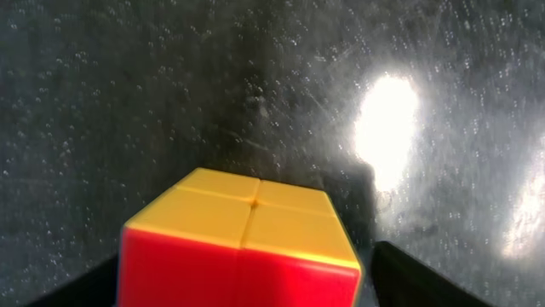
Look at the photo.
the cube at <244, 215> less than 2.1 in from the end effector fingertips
Yes
